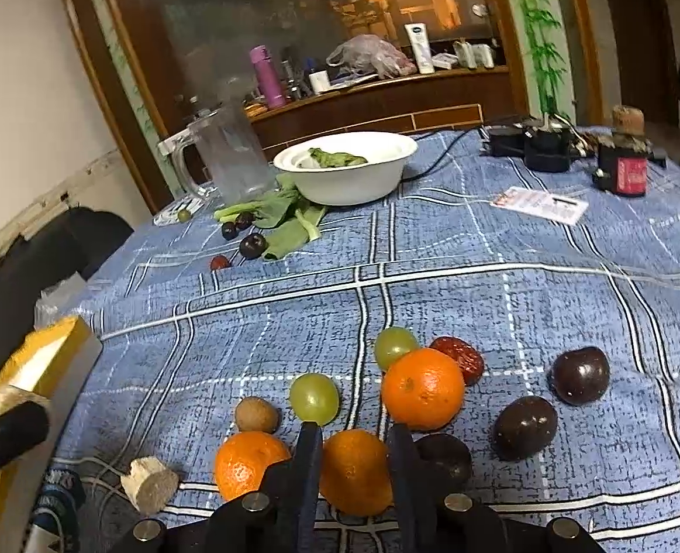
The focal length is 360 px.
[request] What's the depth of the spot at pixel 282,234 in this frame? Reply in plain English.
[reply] The z-distance from the camera to the spot at pixel 282,234 is 36.5 cm.
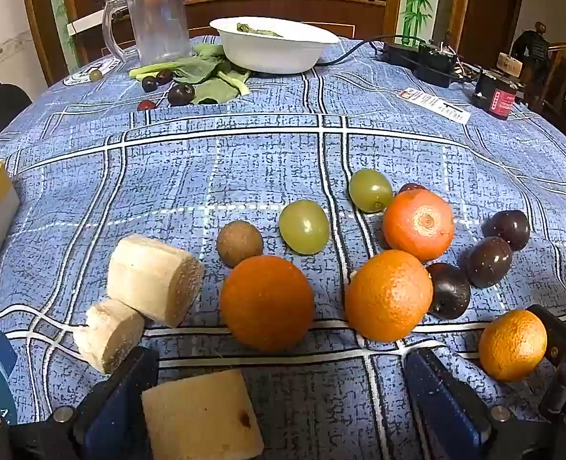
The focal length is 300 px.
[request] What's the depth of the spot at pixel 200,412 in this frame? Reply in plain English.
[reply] The z-distance from the camera to the spot at pixel 200,412 is 6.6 cm.
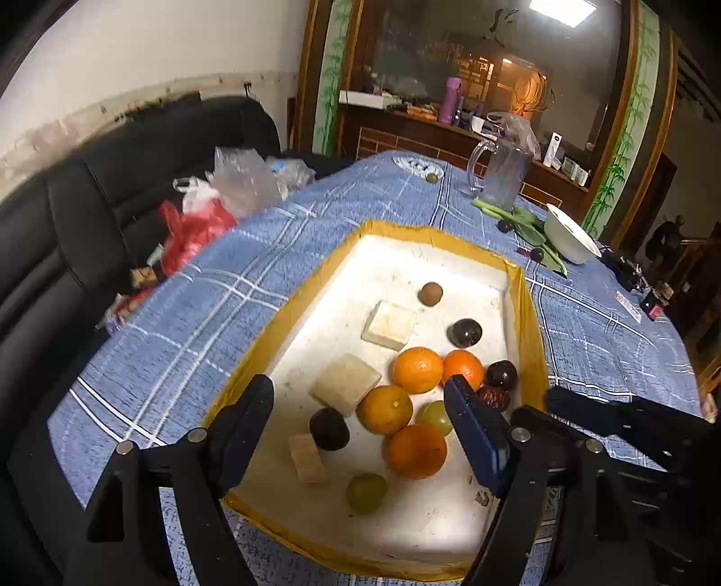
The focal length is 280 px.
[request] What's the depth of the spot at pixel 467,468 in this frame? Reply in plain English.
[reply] The z-distance from the camera to the spot at pixel 467,468 is 15.4 cm.
